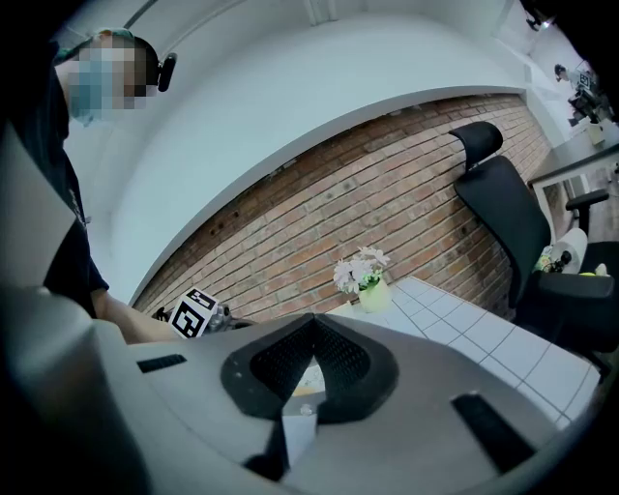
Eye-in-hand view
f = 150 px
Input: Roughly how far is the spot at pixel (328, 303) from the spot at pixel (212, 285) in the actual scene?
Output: My estimate is 67.7 centimetres.
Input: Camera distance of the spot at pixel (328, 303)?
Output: That's 60.8 centimetres.
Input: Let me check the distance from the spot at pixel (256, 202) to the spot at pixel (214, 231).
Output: Estimated: 32.2 centimetres.
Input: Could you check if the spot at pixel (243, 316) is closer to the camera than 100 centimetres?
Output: Yes.
